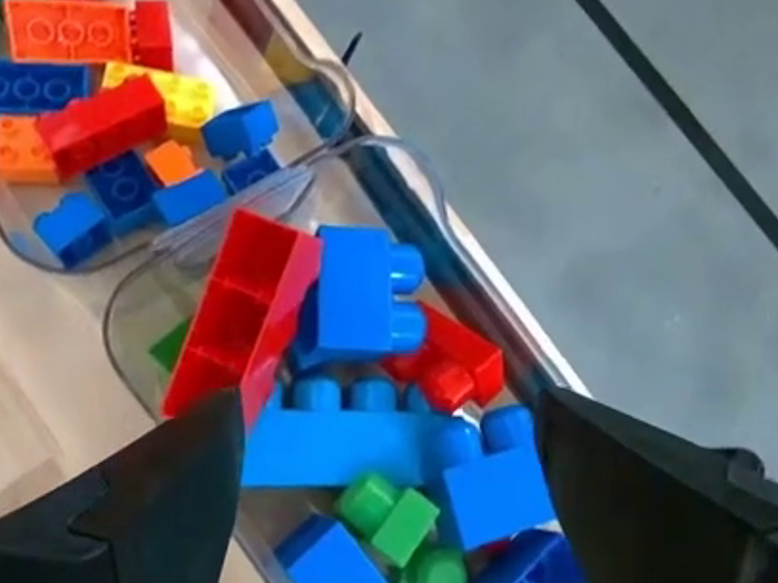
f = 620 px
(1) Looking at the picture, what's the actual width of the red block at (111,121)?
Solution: About 3.2cm across.
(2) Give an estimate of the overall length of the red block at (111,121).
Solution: 6.2cm or so.
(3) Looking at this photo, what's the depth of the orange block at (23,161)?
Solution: Maybe 33.8cm.
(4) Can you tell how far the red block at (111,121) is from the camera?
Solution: 31.8cm, roughly.
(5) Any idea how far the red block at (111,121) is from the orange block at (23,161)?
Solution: About 6.1cm, straight-line.
